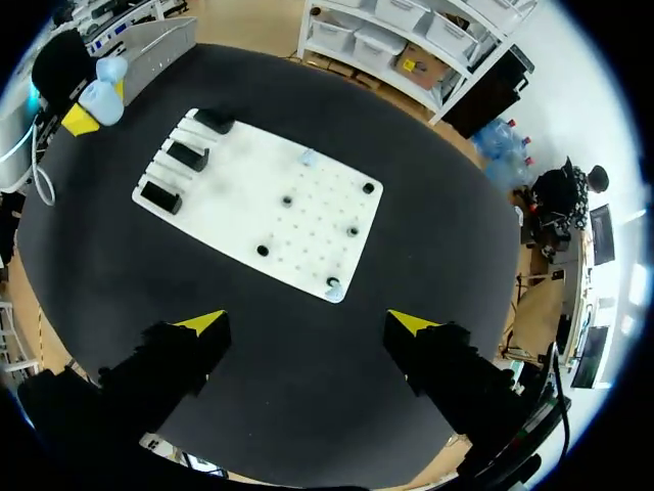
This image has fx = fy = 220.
Euclidean distance the spot at pixel x=479, y=144 to the board @ x=236, y=195 (millimetres) ... 2026
the earbud @ x=329, y=292 camera distance (millimetres) ... 228
closest between the spot at pixel x=205, y=242 and the spot at pixel x=260, y=123 ... spot at pixel x=205, y=242
the board @ x=236, y=195 depth (millimetres) ... 230
distant one of the spot at pixel x=479, y=144, the spot at pixel x=271, y=210 ... spot at pixel x=479, y=144
measured distance the earbud @ x=329, y=292 to the spot at pixel x=271, y=210 (millimetres) ... 109
lens-to-spot at pixel x=384, y=370 distance (millimetres) ... 228
